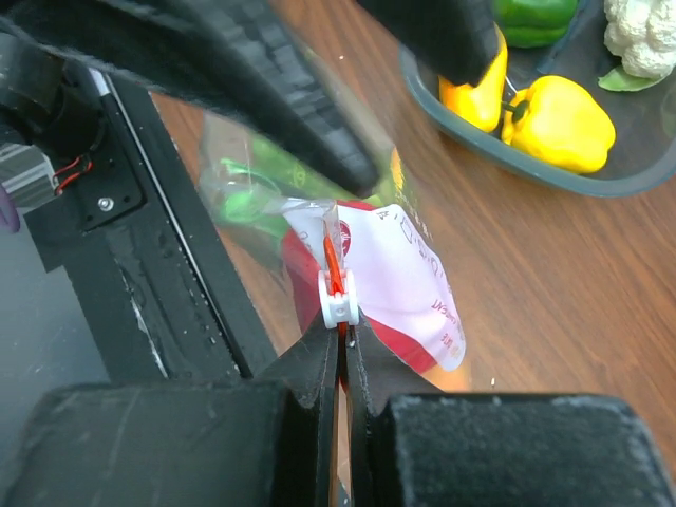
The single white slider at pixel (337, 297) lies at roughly 120 mm from the camera.
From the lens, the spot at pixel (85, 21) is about 79 mm away.
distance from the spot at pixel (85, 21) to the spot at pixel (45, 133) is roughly 346 mm
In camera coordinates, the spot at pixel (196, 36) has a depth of 63 mm.
